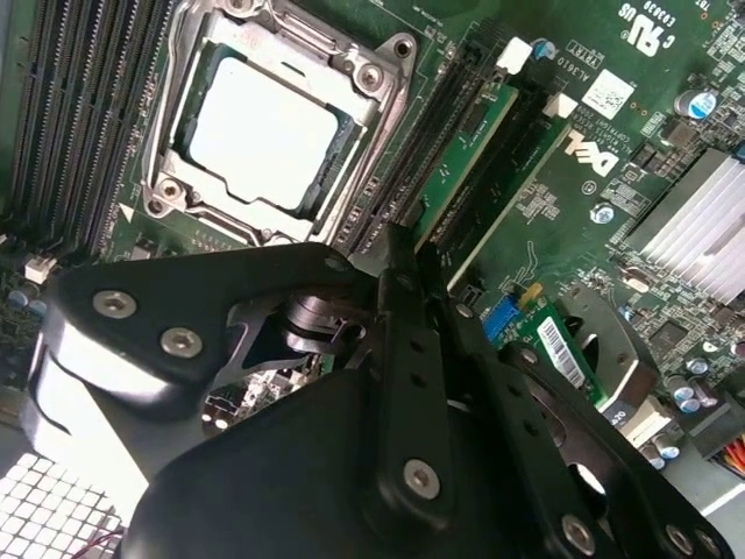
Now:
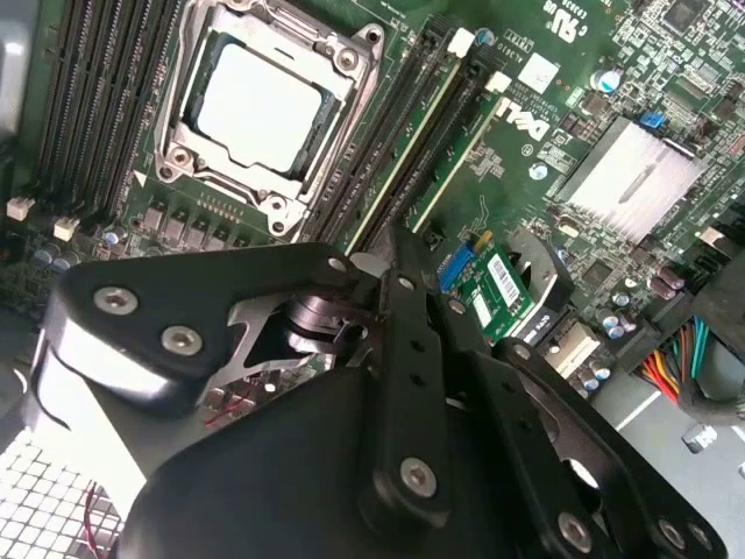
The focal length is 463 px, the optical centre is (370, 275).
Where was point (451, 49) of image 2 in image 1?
[500, 64]
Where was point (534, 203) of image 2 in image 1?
[595, 250]
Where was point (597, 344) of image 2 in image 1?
[667, 421]
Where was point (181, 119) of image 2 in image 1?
[171, 146]
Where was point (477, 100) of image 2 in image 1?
[531, 127]
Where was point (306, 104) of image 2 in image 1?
[321, 130]
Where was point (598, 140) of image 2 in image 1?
[681, 177]
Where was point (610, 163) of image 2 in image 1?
[697, 207]
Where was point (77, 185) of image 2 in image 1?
[55, 219]
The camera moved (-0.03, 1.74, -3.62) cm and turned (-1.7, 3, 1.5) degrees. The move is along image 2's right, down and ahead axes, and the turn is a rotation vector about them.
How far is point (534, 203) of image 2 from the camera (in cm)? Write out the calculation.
Match in image 1: (595, 250)
Lens distortion: small
Corrected for the turn = (595, 250) rotated by (1.7, -3, -1.5) degrees = (565, 231)
Shift in x = 565 - 534 = 31 px
Pixels from centre = 565 - 370 = 195 px
Depth = (focal length * move right - pixels from centre * move ahead) / shift = (463 * (-0.03) - 195 * (-3.62)) / 31 = (-13.89 - (-705.9)) / 31 = 692.01 / 31 = 22.3 cm
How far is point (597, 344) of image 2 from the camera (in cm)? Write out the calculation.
Match in image 1: (667, 421)
Lens distortion: small
Corrected for the turn = (667, 421) rotated by (1.7, -3, -1.5) degrees = (635, 395)
Shift in y = 395 - 344 = 51 px
Pixels from centre = 395 - 275 = 120 px
Depth = (focal length * move down - pixels from centre * move ahead) / shift = (463 * 1.74 - 120 * (-3.62)) / 51 = (805.62 - (-434.4)) / 51 = 1240.02 / 51 = 24.3 cm
